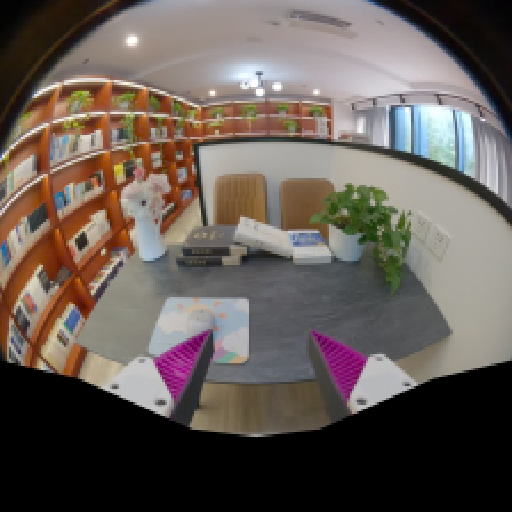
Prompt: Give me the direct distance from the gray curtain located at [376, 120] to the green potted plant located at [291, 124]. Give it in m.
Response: 2.032 m

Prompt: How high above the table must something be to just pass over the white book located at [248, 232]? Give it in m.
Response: 0.102 m

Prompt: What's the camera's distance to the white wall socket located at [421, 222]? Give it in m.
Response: 0.534 m

